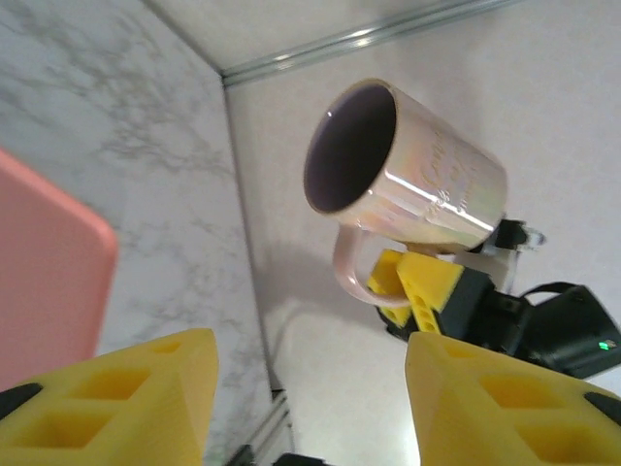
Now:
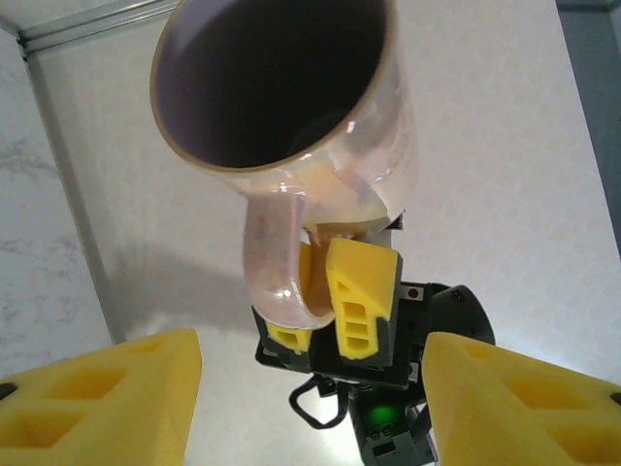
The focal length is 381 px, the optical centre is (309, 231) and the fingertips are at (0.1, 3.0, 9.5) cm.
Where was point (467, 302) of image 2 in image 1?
[588, 304]
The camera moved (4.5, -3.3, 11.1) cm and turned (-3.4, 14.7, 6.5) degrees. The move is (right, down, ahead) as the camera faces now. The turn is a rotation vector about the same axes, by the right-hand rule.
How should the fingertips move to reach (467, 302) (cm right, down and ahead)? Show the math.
Same point in image 1: (588, 304)
Lens distortion: small
Without the rotation = (588, 304) rotated by (3.4, -14.7, -6.5) degrees = (462, 250)
Shift in y = 250 − 302 = -52 px
Pixels from centre = 250 − 231 = 19 px
Depth = (focal length × move down − pixels from centre × move ahead) / shift = (381 × (-3.3) − 19 × 11.1) / (-52) = (-1257.3 − 210.9) / (-52) = -1468.2 / (-52) = 28.2 cm
Right of the camera = (x − centre x) × depth / focal length = (467 − 309) × 28.2 / 381 = 11.7 cm
Down from the camera = (y − centre y) × depth / focal length = (302 − 231) × 28.2 / 381 = 5.3 cm
From the fingertips = (right, down, depth) − fingertips = (11.7, 5.3, 28.2) − (0.1, 3.0, 9.5) = (11.6, 2.3, 18.7) cm
Is that point where the fingertips would close? no
